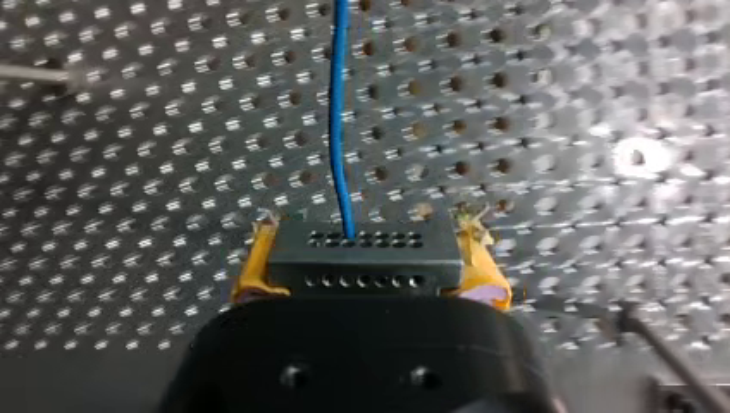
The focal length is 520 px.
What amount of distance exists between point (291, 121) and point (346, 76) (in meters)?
0.037

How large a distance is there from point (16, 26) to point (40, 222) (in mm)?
109

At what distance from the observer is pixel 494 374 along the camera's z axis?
7.3cm

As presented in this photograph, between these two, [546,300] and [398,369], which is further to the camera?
[546,300]

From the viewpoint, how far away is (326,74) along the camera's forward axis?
0.258m

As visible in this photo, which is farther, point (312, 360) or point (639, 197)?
point (639, 197)

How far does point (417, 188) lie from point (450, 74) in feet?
0.192

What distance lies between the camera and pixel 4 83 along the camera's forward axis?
284mm

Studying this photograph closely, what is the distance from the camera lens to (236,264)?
0.295 metres

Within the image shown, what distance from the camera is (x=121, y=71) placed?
276mm

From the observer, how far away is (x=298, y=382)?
0.245ft

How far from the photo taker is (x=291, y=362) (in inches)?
2.95

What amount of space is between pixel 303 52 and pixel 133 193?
126 millimetres

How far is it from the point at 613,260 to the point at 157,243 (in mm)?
248

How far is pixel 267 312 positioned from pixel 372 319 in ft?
0.056

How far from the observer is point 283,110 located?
266 mm

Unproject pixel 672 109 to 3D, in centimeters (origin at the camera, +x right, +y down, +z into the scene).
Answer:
(14.3, -5.2, 24.3)

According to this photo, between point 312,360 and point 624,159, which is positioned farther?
point 624,159

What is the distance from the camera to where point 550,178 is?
0.848 ft

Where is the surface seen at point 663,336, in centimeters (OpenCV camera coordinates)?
(14.9, 5.8, 26.2)

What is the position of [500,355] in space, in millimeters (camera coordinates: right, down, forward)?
(20, 20, 77)
